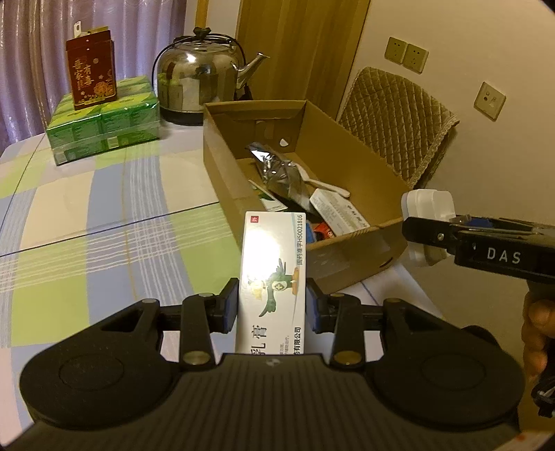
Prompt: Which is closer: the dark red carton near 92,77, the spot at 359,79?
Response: dark red carton near 92,77

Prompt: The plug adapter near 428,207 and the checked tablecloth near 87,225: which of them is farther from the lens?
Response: checked tablecloth

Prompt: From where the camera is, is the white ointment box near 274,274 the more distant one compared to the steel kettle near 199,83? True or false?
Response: false

